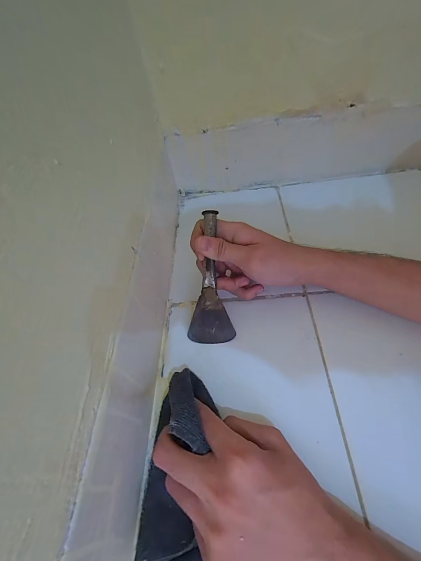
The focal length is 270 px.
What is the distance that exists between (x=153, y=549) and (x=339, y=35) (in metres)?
0.493

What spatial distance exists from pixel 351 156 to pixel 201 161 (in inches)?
8.84

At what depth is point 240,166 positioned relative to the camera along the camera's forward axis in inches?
16.18

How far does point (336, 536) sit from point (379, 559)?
0.026m

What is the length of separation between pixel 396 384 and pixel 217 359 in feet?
0.562

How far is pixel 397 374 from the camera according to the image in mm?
254

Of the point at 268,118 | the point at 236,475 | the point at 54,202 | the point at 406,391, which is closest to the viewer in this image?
the point at 236,475

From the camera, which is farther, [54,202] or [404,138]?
[54,202]

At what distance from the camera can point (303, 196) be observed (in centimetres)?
44.2

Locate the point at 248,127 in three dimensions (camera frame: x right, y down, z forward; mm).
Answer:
(52, -210, 364)

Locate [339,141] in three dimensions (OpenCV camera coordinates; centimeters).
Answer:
(18.5, -19.9, 38.2)

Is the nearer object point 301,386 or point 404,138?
point 301,386

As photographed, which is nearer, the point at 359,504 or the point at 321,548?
the point at 321,548

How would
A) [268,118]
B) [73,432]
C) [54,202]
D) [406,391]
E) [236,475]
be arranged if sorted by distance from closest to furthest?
[73,432], [236,475], [406,391], [268,118], [54,202]

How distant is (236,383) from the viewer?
0.269 metres

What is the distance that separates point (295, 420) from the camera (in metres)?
0.243

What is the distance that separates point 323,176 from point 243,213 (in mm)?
138

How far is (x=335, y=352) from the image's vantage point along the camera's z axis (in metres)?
0.274

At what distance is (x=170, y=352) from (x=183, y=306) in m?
0.060

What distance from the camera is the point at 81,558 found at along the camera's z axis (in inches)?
5.85

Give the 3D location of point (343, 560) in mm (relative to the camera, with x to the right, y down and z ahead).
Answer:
(80, 168, 160)

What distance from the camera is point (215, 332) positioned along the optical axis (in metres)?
0.292

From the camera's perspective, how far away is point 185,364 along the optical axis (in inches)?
11.28
